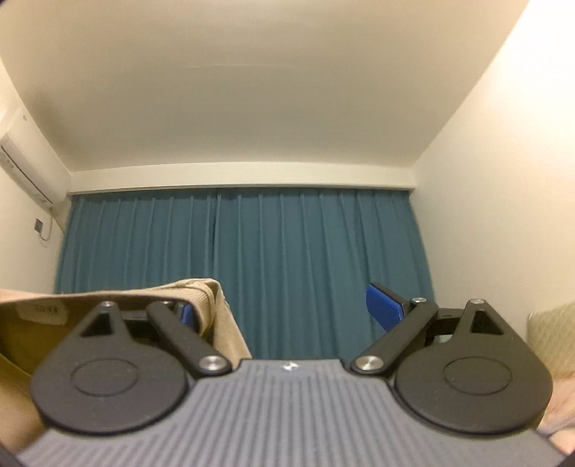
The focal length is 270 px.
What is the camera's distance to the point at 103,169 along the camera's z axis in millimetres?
1798

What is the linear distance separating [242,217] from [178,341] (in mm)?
1972

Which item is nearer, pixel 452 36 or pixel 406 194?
pixel 452 36

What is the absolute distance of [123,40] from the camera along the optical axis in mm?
882

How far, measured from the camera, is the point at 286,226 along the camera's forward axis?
79.86 inches

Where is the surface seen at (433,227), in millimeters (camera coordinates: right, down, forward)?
(1149, 25, 1981)

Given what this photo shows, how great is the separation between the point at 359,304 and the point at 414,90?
1517mm

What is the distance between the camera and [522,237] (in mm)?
1092

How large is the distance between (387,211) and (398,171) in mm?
389

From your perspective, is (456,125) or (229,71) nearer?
(229,71)

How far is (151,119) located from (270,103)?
0.78 meters

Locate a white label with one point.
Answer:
[43, 310]

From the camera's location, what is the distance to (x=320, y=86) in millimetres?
1390

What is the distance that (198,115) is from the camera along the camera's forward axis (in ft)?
4.94

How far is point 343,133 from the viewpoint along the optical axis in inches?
70.37

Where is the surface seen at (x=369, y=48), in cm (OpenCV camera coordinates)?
(40.0, -91.8, 113.2)

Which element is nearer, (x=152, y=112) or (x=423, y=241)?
(x=152, y=112)

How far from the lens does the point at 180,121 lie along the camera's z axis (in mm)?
1528
